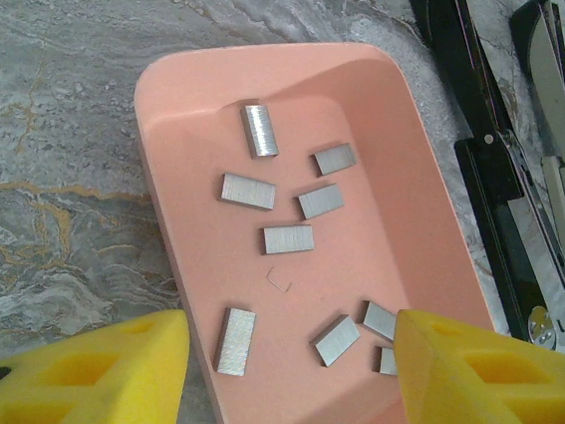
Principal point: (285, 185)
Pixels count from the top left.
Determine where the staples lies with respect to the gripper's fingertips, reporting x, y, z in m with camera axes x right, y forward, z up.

(0.001, 0.093, 0.010)

